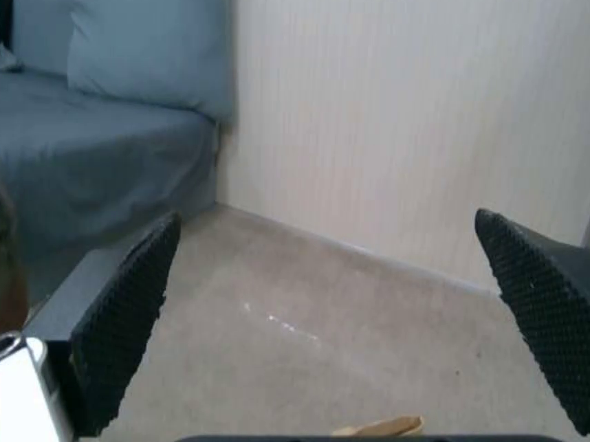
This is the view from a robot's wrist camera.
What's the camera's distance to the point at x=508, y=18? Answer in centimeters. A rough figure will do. I'd estimate 85 cm.
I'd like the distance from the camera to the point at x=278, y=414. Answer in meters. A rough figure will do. Depth: 0.63 m.
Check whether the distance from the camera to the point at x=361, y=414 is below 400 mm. No.
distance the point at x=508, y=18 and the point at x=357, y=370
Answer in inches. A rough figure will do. About 30 in apart.
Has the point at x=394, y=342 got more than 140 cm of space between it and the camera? No.
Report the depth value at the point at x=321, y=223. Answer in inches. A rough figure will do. About 48 in.
